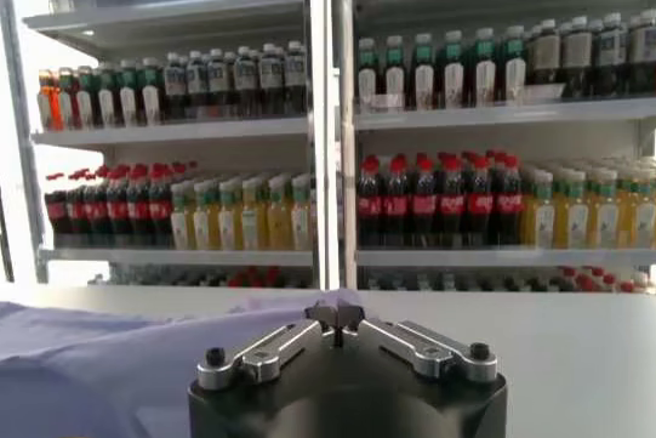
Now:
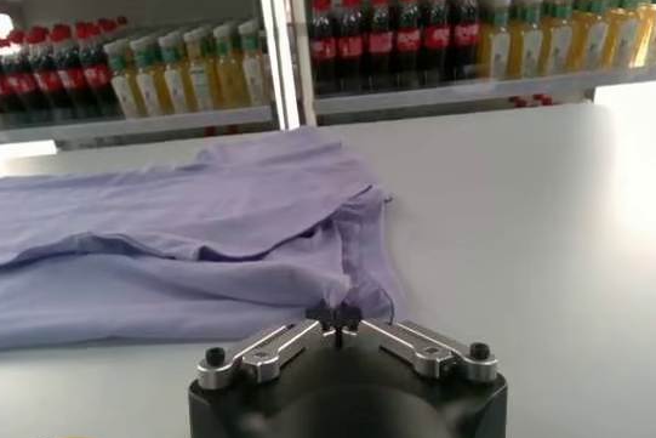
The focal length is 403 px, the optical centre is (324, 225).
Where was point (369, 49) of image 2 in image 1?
[413, 209]
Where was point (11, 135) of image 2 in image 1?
[73, 253]
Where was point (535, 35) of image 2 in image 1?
[580, 210]
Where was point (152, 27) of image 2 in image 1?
[216, 171]
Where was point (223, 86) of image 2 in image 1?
[271, 229]
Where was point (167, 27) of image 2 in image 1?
[230, 172]
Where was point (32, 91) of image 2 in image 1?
[101, 218]
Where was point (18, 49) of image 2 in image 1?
[101, 181]
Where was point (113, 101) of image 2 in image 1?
[169, 233]
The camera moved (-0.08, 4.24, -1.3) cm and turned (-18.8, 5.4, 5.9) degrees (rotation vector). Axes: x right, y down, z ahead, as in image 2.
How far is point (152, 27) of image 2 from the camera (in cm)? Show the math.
In image 1: (216, 171)
Lens distortion: small
Without the rotation = (216, 171) rotated by (18.8, -5.4, -5.9) degrees = (147, 36)
Parallax in y = 36 - 27 = 9 px, too small to triangulate
Depth ≈ 124.6 cm
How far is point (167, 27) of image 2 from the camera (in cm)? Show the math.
In image 1: (230, 172)
Lens distortion: small
Without the rotation = (230, 172) rotated by (18.8, -5.4, -5.9) degrees = (163, 36)
Parallax in y = 36 - 27 = 9 px, too small to triangulate
Depth ≈ 121.2 cm
